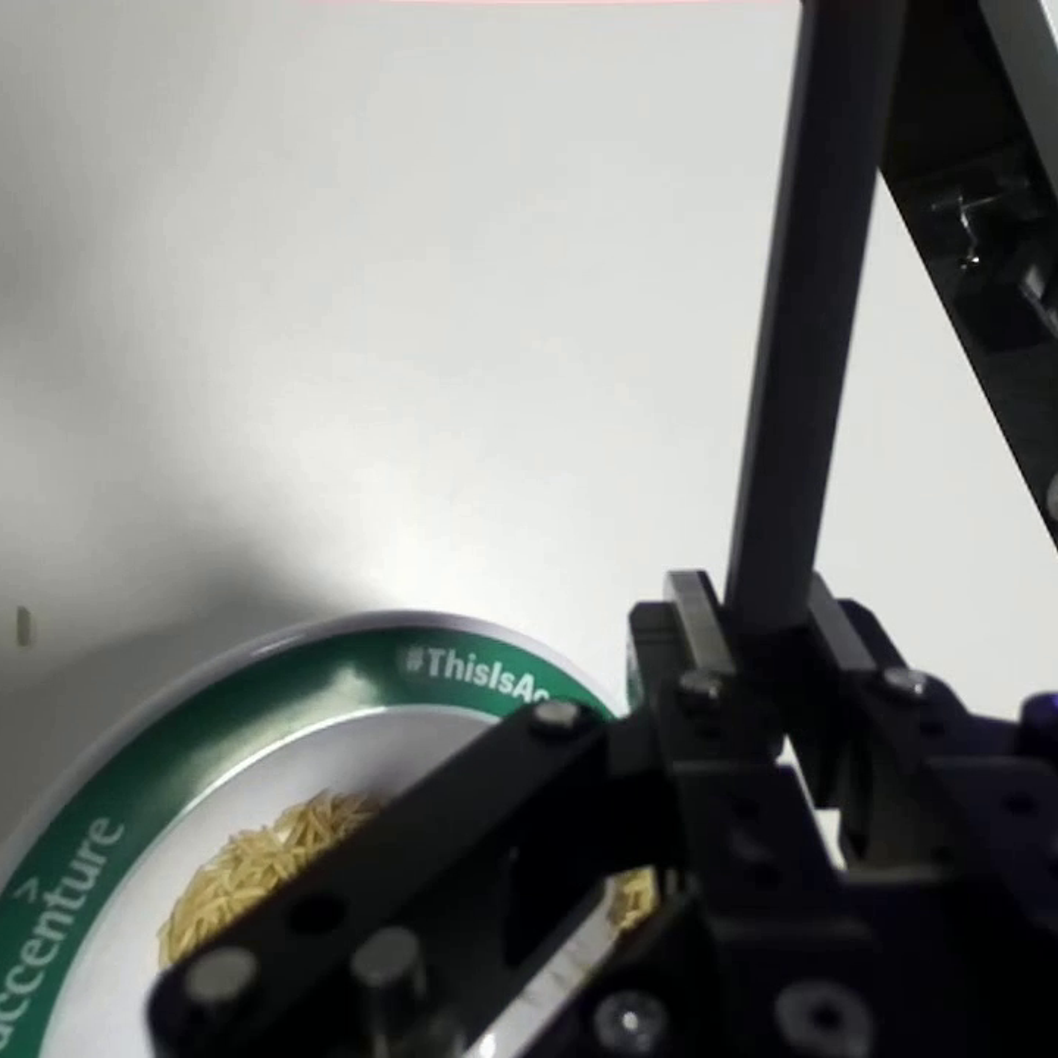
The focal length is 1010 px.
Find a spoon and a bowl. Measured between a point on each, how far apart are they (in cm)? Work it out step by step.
Spoon: at (819, 296), depth: about 13.1 cm
Bowl: at (243, 735), depth: about 18.3 cm
Gap in the image plane: about 11.4 cm
Depth gap = 18.3 - 13.1 = 5.2 cm
Total distance = sqrt(gap in the image plane^2 + depth gap^2) = sqrt(11.4^2 + 5.2^2) = 12.5 cm
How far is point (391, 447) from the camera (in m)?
0.255
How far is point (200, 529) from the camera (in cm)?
22.7
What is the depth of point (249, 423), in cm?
23.5
